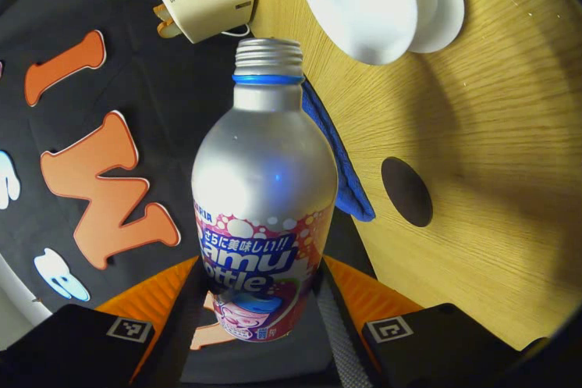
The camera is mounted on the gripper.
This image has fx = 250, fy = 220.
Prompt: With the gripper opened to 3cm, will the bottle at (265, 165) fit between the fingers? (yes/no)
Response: no

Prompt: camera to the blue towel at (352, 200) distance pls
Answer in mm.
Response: 399mm

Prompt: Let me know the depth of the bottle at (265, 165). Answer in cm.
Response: 8.1cm

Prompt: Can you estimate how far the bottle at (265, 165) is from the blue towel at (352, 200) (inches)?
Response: 14.4in

